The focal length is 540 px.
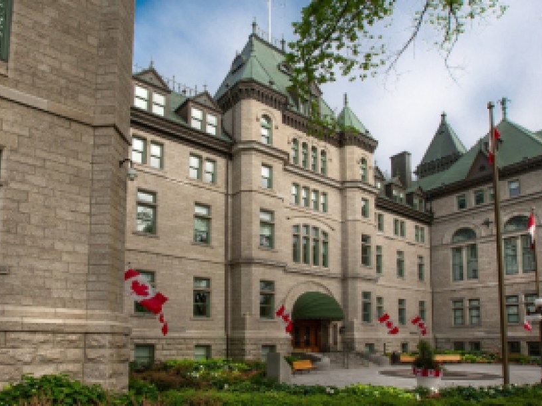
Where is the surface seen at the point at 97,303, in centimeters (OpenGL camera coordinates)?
(-380, -221, -1178)

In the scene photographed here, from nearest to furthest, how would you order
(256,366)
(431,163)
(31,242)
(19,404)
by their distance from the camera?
(19,404)
(31,242)
(256,366)
(431,163)

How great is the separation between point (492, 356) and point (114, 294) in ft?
119

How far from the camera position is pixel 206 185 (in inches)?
1220

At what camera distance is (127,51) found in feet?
46.3

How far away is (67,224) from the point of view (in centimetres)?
1177

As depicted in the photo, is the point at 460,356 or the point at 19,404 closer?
the point at 19,404

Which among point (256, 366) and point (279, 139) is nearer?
point (256, 366)

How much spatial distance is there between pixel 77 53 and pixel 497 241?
14091mm

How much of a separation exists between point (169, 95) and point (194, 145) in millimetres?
3107

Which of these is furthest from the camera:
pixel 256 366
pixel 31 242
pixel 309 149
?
pixel 309 149

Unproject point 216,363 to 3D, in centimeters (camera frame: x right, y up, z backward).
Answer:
(-266, -779, -2605)

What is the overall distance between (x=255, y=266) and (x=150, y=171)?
799 centimetres

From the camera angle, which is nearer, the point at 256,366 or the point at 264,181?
the point at 256,366

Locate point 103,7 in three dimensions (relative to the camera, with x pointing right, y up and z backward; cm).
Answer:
(-419, 488, -1339)

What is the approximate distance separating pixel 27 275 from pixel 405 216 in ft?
132

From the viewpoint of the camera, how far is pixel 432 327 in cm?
4822

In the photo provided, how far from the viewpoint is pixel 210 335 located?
29.3m

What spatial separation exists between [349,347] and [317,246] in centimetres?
727

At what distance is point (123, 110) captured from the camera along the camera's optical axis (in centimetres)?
1370

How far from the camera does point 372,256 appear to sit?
3989 centimetres

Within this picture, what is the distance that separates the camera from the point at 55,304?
1124 cm

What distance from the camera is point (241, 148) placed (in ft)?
105
